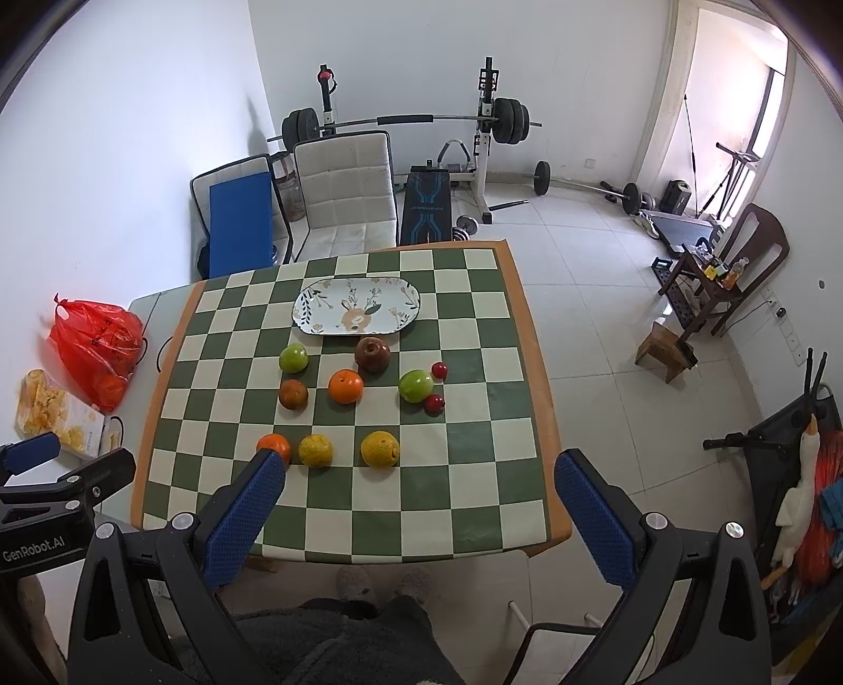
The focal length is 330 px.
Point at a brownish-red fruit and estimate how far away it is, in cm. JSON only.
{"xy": [370, 353], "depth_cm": 57.8}
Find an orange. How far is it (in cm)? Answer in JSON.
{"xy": [346, 383], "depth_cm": 55.7}
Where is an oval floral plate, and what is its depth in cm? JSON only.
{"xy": [382, 305], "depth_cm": 69.3}
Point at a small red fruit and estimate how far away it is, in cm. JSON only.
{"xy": [434, 403], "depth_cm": 56.0}
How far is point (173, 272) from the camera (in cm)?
101.0
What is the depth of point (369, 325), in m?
0.667
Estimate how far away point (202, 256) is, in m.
1.187
